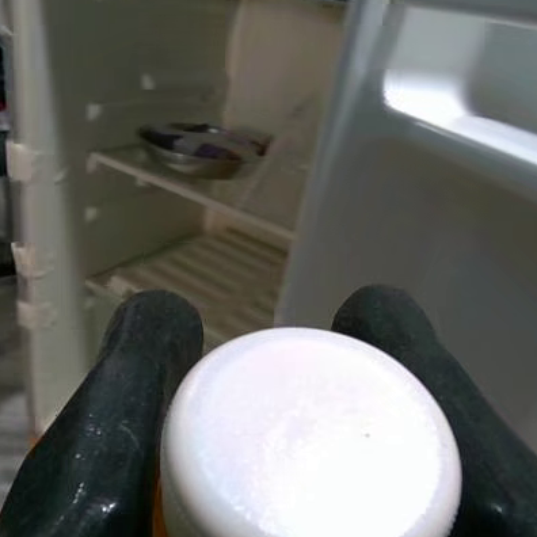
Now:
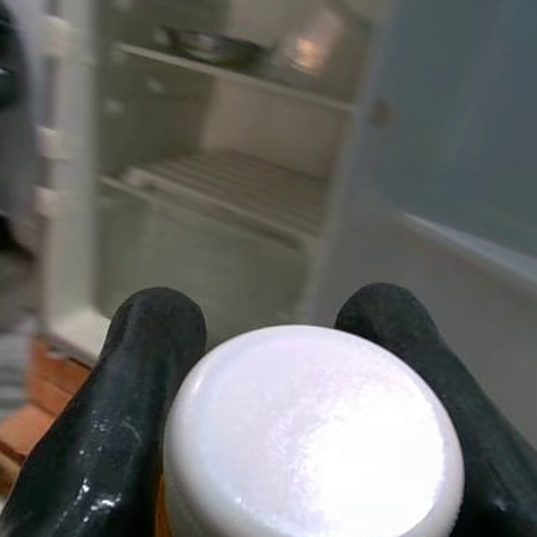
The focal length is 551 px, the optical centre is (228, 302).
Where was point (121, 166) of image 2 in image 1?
[103, 269]
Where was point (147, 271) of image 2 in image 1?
hidden
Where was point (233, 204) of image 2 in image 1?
[212, 323]
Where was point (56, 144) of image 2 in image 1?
[28, 262]
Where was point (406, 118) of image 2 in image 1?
hidden
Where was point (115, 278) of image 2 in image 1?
hidden
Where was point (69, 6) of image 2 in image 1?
[29, 131]
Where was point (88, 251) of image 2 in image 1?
[76, 350]
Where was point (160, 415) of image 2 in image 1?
on the gripper
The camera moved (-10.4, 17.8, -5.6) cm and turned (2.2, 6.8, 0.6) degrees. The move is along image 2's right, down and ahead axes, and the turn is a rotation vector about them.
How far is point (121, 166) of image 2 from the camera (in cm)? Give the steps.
Same point in image 1: (103, 269)
Lens distortion: small
With the camera's turn undone = (103, 269) rotated by (-2.2, -6.8, -0.6) degrees = (32, 291)
Disparity in y = 291 - 166 = 125 px
Pixels from centre = 291 - 302 = -11 px
Depth = (focal length × move down - pixels from centre × move ahead) / disparity = (551 × 17.8 - (-11) × (-5.6)) / 125 = (9807.8 - 61.6) / 125 = 9746.2 / 125 = 78.0 cm
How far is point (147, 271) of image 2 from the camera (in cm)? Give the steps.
Same point in image 1: hidden, so can't triangulate
Depth ≈ 80.5 cm
